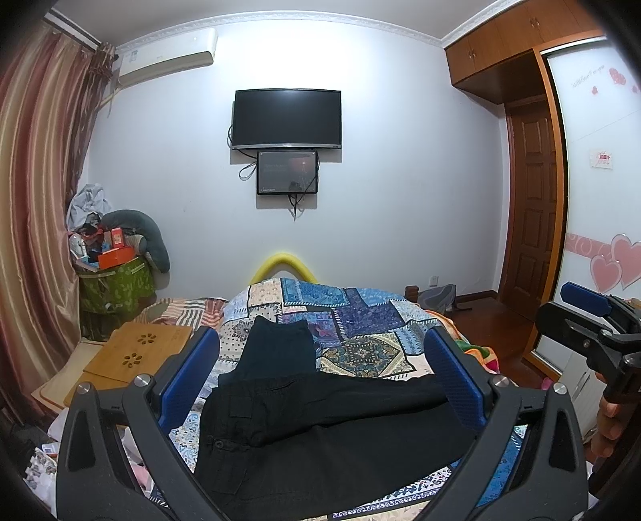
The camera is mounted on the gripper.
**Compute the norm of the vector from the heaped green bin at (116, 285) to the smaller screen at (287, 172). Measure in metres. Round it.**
1.3 meters

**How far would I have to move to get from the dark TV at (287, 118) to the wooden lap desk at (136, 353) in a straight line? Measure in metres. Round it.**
1.5 meters

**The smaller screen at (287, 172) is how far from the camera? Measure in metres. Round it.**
1.5 meters

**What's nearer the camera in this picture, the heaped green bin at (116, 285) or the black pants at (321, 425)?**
the black pants

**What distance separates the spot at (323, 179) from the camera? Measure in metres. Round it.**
1.6 meters

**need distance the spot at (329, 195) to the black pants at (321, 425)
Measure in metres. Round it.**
1.5 meters

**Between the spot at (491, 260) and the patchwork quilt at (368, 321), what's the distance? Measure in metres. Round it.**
2.0 meters

